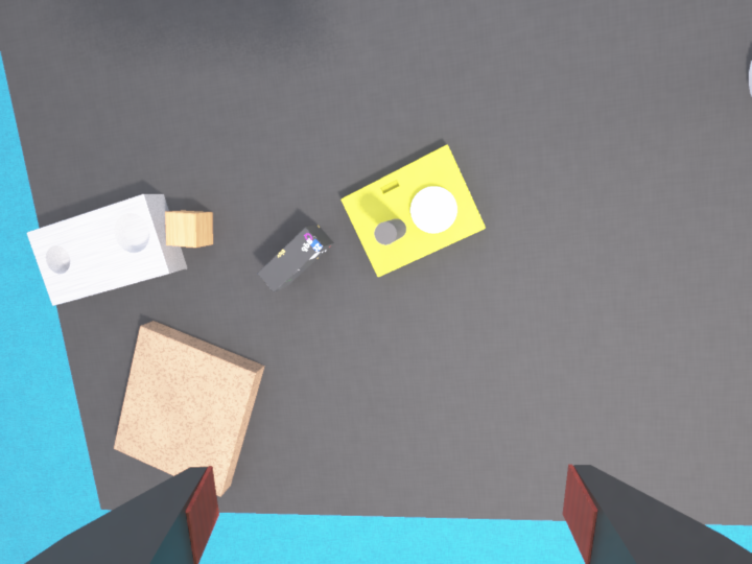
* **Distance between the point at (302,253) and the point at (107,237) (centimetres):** 21.2
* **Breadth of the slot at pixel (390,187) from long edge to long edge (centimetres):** 0.7
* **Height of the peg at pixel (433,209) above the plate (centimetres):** 0.8
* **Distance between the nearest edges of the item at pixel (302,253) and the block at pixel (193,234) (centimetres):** 6.9
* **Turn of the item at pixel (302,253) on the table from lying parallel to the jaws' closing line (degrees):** 41
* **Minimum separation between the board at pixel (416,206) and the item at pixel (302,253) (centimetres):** 2.9
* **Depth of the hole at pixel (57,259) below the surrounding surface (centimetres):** 2.1
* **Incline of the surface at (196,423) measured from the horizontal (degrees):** 0
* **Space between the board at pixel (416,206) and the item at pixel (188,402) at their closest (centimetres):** 16.3
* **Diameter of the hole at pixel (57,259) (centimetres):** 3.1
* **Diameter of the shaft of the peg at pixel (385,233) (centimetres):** 1.9
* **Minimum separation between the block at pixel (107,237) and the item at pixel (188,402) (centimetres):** 4.6
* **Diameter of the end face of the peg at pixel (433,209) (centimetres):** 4.1
